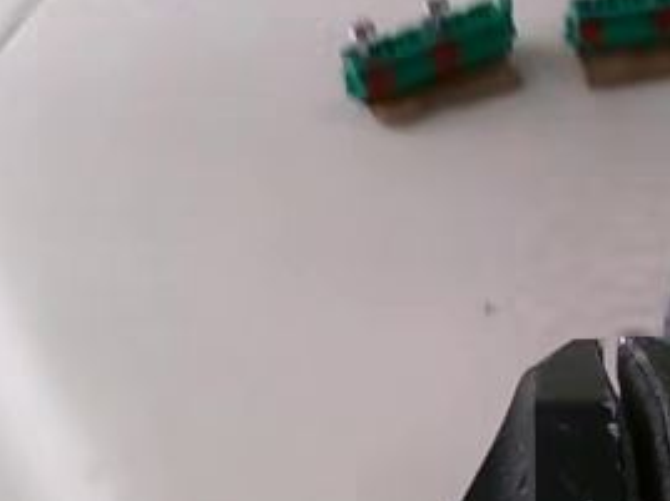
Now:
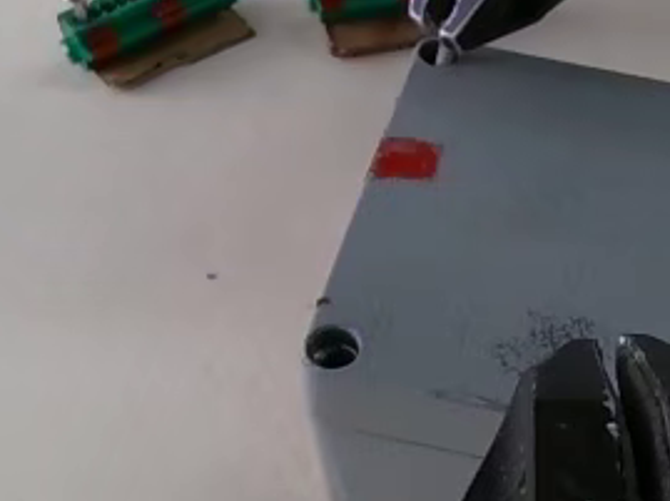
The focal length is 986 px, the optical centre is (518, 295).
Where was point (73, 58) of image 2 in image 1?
[351, 94]
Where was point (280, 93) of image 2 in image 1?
[541, 126]
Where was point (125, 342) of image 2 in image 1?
[412, 371]
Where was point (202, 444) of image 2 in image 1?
hidden
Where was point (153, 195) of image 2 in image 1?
[427, 226]
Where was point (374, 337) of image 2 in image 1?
out of view
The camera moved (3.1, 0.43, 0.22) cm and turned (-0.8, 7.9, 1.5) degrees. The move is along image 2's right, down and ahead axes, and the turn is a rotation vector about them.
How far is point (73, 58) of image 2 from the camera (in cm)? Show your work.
Same point in image 1: (351, 94)
Lens distortion: small
Without the rotation = (351, 94) rotated by (0.8, -7.9, -1.5) degrees = (200, 79)
Parallax in x = 200 − 73 = 127 px
Pixels from centre = 200 − 518 = -318 px
Depth = (focal length × move right − pixels from centre × move ahead) ÷ parallax = (986 × 3.1 − (-318) × 0.22) ÷ 127 = (3056.6 − (-69.96)) ÷ 127 = 3126.56 ÷ 127 = 24.6 cm
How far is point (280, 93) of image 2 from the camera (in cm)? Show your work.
Same point in image 1: (541, 126)
Lens distortion: small
Without the rotation = (541, 126) rotated by (0.8, -7.9, -1.5) degrees = (400, 112)
Parallax in x = 400 − 280 = 120 px
Pixels from centre = 400 − 518 = -118 px
Depth = (focal length × move right − pixels from centre × move ahead) ÷ parallax = (986 × 3.1 − (-118) × 0.22) ÷ 120 = (3056.6 − (-25.96)) ÷ 120 = 3082.56 ÷ 120 = 25.7 cm
